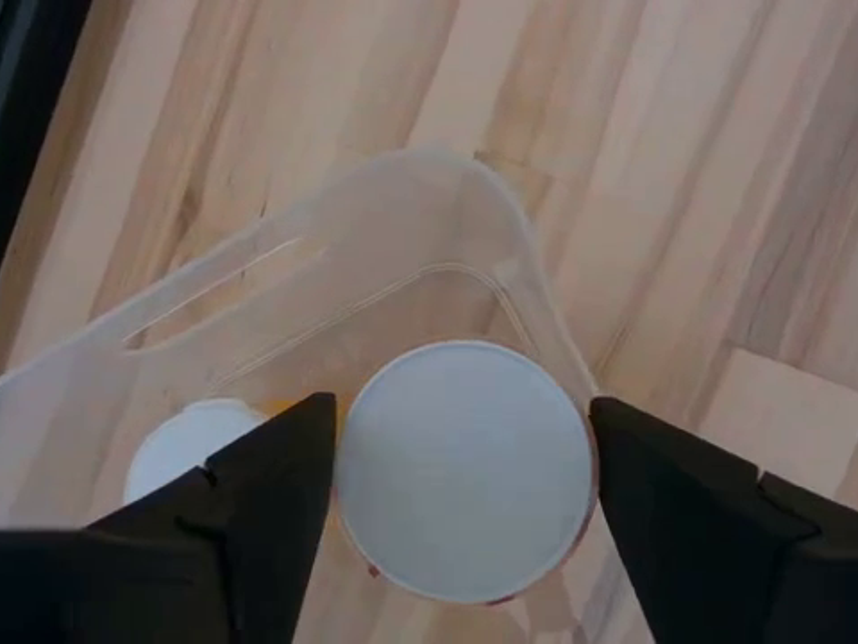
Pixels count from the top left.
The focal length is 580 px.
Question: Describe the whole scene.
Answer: A black two-fingered gripper is seen from above, with a round, white-topped object between its fingers. Beneath is a translucent plastic container with a slot-shaped handle, and a smaller white round object is on the left. Everything is above a light wooden surface with visible grain.

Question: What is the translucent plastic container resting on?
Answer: The translucent container is resting on a light wooden surface.

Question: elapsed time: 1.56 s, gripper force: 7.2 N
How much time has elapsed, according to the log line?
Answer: The elapsed time is 1.56 s.

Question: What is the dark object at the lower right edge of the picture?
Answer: A black gripper finger

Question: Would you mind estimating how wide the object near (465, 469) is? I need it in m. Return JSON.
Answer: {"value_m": 0.044}

